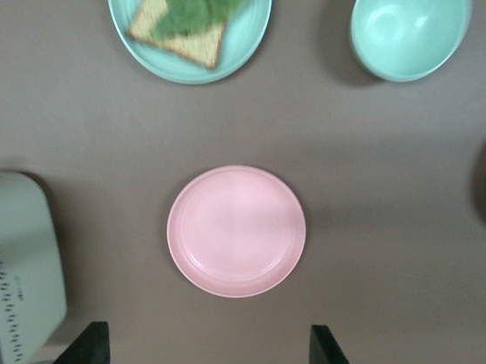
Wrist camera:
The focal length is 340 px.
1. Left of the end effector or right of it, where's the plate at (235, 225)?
right
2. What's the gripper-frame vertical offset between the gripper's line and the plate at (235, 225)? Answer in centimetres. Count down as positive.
-1.5
